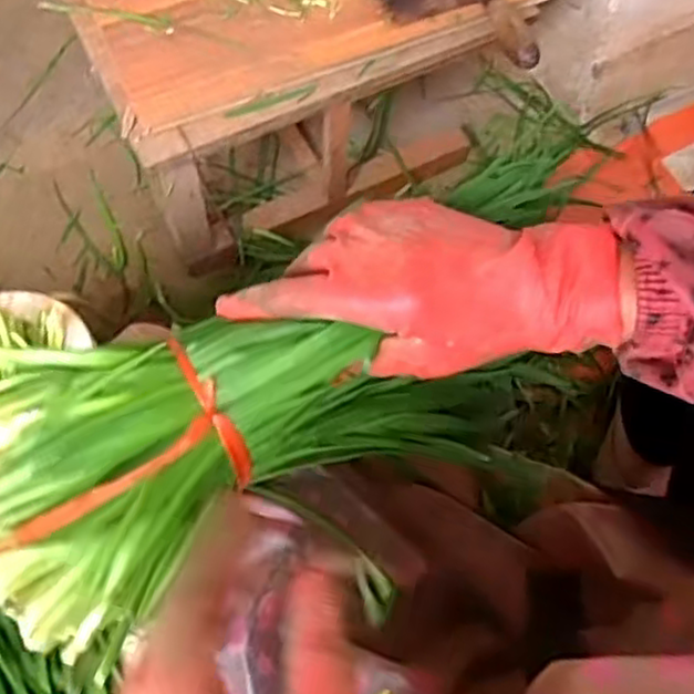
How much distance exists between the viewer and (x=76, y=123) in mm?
1096

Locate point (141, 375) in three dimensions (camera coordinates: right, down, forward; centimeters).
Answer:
(-9.4, 1.0, 35.8)

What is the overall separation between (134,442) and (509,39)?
596 mm

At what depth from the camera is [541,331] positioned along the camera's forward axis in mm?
369

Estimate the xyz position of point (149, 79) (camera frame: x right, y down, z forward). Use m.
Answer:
(-0.205, -0.280, 0.761)

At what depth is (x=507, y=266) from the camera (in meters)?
0.36

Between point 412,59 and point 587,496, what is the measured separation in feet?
1.53

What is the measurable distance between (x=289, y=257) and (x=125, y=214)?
9.84 inches

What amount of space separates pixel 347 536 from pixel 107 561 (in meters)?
0.14

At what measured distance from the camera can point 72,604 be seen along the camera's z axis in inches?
13.03

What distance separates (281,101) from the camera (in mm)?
766

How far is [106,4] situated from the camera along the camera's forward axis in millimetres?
804

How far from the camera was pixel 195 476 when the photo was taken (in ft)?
1.16

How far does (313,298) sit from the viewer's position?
363 mm

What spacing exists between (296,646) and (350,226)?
0.636 feet

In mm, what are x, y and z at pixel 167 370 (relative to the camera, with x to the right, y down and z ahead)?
(-83, 8, 363)

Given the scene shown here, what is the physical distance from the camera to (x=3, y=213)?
1.04 meters
